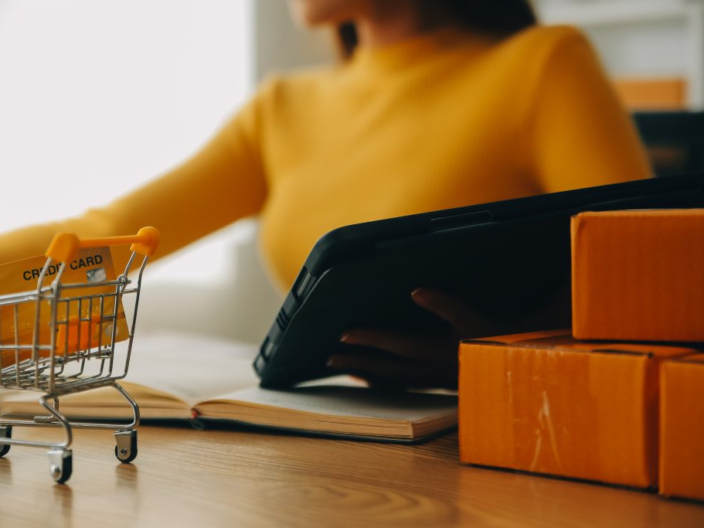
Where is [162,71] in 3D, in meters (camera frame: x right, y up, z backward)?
(-0.57, 0.58, -2.36)

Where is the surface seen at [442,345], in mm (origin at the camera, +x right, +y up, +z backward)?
(82, -73, -708)

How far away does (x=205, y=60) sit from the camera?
2504 mm

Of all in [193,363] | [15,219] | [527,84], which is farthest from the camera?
[15,219]

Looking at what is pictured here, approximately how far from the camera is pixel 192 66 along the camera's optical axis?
2.46 m

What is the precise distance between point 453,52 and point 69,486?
0.95 meters

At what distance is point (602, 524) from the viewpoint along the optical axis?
0.41 metres

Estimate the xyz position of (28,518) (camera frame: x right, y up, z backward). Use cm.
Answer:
(-18, -14, -43)

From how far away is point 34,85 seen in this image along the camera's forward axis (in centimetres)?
201

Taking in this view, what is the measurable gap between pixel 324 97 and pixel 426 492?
968 millimetres

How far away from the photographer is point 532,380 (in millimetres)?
475

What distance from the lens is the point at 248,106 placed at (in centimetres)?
137

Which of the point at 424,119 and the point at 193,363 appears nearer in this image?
the point at 193,363

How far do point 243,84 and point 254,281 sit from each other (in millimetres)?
662

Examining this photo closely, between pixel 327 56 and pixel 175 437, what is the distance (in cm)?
235

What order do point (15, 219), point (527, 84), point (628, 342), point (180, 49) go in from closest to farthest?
point (628, 342) < point (527, 84) < point (15, 219) < point (180, 49)

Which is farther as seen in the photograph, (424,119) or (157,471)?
(424,119)

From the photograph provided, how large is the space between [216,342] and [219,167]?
1.00ft

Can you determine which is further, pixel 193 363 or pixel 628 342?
pixel 193 363

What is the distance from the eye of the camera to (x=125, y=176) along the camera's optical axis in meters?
2.21

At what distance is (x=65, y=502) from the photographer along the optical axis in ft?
1.48

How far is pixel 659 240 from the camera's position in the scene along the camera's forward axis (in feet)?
1.54

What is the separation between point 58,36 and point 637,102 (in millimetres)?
1640
